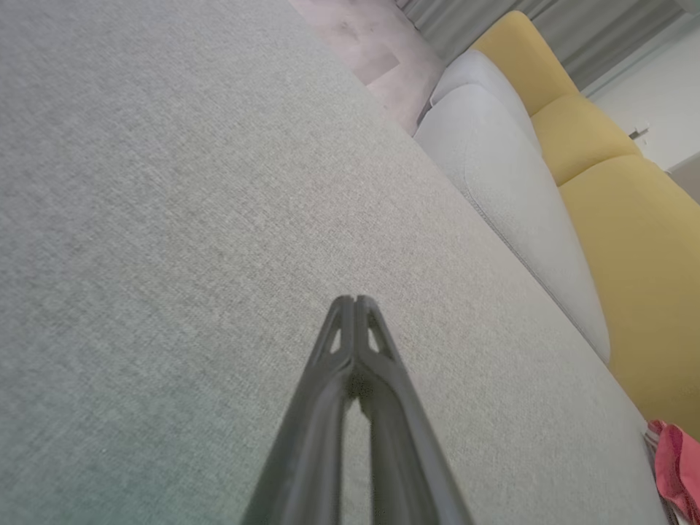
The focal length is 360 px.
Looking through the camera, the yellow sofa at pixel (673, 292) is about 802 millimetres away.
From where the picture was taken, the garment at pixel (695, 473) is about 373 millimetres away.
The camera depth at the spot at (321, 176) is 227 millimetres.
The real-world distance between the yellow sofa at pixel (673, 292) and the garment at pixel (695, 473) is approximately 586 millimetres.
From the look of it, the spot at (438, 22) is 3175 millimetres from the camera.
Measured point to point, the spot at (679, 41) and the spot at (490, 49) are 1365 millimetres apart.
